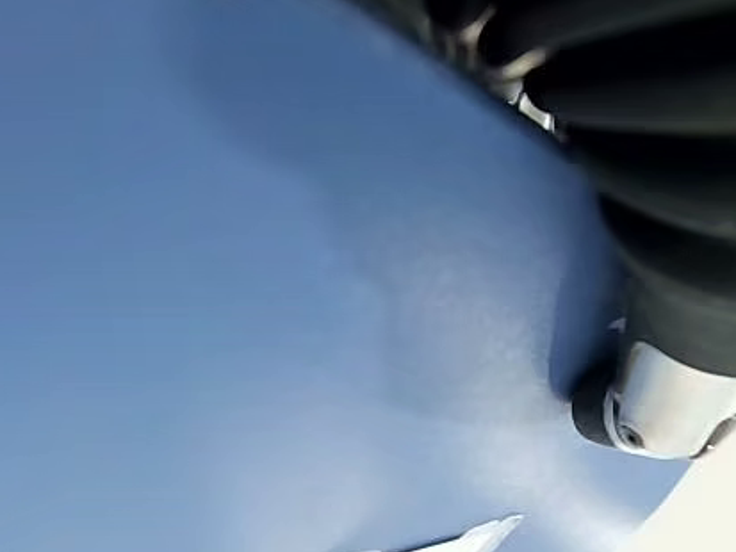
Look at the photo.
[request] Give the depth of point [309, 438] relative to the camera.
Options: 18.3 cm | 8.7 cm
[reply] 8.7 cm
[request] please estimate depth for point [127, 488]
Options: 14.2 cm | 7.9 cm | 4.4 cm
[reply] 7.9 cm
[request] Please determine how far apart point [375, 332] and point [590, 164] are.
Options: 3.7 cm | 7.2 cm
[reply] 3.7 cm
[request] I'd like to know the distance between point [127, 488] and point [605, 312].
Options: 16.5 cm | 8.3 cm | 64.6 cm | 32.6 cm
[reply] 8.3 cm
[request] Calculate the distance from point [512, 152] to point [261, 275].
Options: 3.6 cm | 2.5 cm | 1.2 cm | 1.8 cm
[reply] 3.6 cm
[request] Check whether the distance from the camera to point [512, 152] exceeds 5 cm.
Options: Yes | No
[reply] Yes
